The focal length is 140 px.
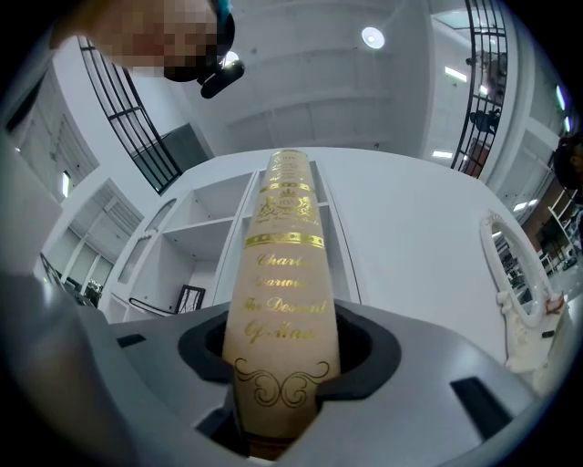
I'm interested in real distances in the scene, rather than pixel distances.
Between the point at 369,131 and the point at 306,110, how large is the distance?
6.303ft

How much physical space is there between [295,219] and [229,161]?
2095 millimetres

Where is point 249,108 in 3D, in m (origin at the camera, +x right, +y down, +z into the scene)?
(-1.135, -3.352, 2.966)

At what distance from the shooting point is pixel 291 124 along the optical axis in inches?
131.04

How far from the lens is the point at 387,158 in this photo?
0.96 m

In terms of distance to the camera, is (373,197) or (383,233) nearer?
(383,233)

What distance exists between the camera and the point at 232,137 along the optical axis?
3.55m

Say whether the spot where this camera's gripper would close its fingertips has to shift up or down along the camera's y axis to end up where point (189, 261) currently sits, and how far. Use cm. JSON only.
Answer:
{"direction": "down", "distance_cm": 10.2}

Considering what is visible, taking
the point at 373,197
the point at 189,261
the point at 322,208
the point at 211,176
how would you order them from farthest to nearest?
the point at 211,176
the point at 373,197
the point at 189,261
the point at 322,208

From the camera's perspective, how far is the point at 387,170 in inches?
32.98

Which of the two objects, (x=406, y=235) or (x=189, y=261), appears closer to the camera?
(x=406, y=235)

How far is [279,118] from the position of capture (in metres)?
3.21

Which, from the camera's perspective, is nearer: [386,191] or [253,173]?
[253,173]

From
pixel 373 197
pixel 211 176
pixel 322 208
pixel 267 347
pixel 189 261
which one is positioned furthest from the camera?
pixel 211 176

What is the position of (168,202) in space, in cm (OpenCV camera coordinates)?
(-74.5, -17.6, 67.3)

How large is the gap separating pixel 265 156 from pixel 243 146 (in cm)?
308.1

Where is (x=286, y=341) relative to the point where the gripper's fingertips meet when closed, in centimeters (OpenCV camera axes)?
(0.5, -0.5, -5.6)

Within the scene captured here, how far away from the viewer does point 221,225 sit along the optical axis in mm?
433

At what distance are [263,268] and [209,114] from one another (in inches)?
178.75

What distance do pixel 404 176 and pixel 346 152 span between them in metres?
0.59

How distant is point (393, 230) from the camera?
52.8 centimetres

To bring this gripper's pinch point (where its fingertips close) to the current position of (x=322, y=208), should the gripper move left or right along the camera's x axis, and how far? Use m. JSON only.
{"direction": "right", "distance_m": 0.094}

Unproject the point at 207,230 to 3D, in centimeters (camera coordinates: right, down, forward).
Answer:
(-30.2, -0.1, 45.4)

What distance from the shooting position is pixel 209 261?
24.86 inches

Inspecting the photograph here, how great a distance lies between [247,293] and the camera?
0.06 meters

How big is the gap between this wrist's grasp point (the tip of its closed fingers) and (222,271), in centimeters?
24.6

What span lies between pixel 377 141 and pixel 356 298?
15.945 ft
